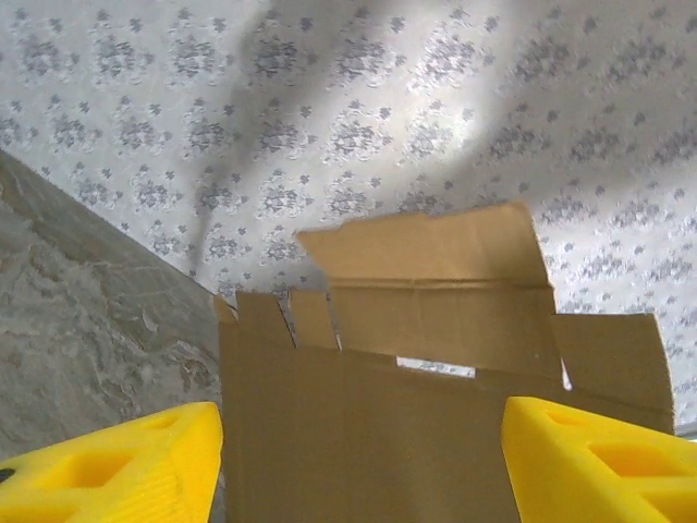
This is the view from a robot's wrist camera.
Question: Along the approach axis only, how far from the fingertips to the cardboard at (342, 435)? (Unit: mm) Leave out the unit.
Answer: 179

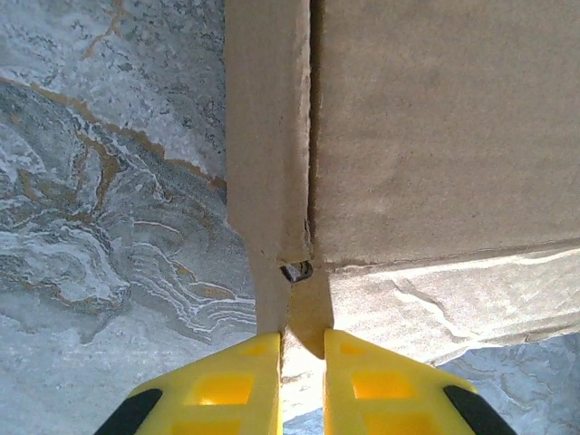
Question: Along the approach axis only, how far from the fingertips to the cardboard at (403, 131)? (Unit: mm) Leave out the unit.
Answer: 24

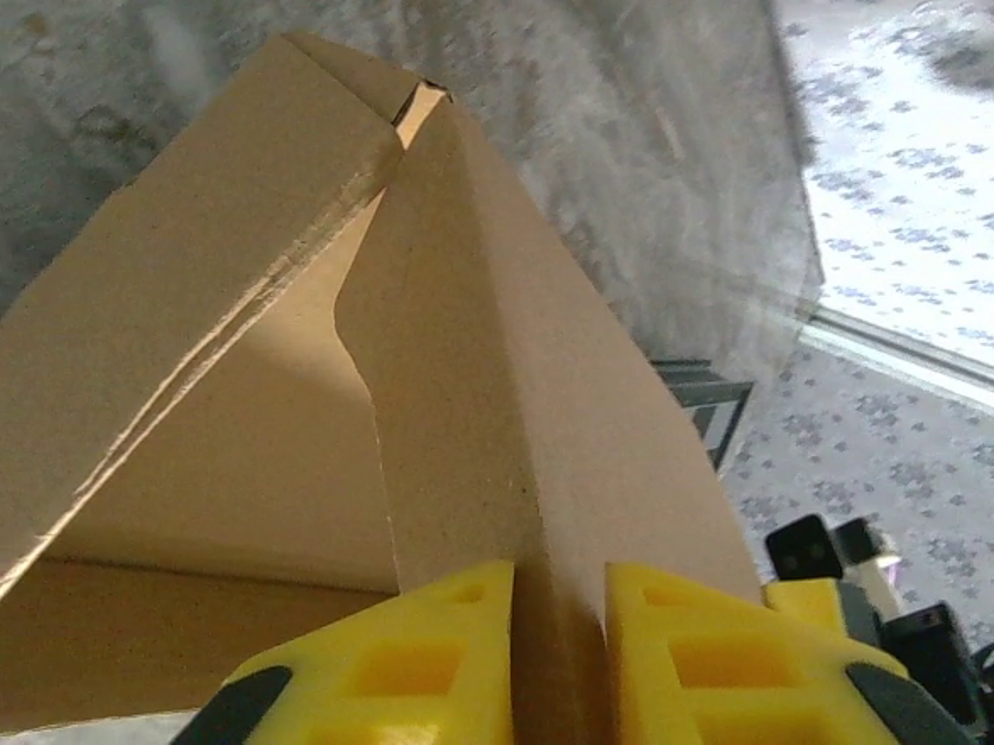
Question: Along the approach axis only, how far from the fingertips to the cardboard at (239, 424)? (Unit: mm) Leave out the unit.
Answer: 110

